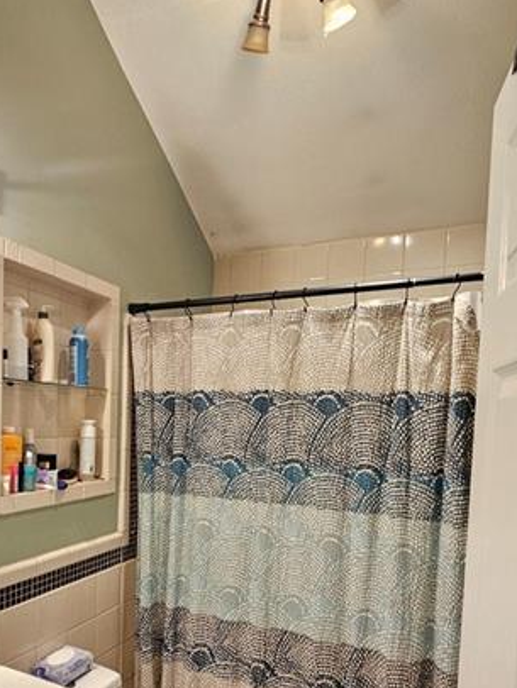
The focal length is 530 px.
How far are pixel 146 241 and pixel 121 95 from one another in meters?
0.46

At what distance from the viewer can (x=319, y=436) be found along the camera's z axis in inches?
66.6

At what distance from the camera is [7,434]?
4.73ft

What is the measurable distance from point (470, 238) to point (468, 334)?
770mm

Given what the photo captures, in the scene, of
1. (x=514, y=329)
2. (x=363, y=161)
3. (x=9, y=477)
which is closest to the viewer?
(x=514, y=329)

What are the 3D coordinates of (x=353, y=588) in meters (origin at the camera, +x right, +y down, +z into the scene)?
(0.29, 0.77, 1.57)

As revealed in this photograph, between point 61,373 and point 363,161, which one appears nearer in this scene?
point 61,373

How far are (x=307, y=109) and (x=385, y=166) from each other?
36cm

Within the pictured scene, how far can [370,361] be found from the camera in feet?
5.53

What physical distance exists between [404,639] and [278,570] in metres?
0.42

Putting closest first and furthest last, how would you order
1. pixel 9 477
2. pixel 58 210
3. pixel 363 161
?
pixel 9 477 < pixel 58 210 < pixel 363 161

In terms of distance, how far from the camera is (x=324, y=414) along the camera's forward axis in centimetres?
170

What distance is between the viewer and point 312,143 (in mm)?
2055

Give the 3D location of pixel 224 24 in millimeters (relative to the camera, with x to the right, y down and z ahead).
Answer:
(-121, -881, 1746)

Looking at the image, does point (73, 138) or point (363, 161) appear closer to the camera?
point (73, 138)

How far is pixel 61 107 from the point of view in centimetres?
168

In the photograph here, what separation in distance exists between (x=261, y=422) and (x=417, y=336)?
54 cm

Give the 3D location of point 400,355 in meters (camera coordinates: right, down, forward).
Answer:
(0.40, 0.06, 1.64)

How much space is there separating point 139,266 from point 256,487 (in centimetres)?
94

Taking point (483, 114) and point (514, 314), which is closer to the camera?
point (514, 314)

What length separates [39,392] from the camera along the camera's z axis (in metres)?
1.61

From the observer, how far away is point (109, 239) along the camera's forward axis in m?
1.89

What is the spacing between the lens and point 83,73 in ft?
5.74
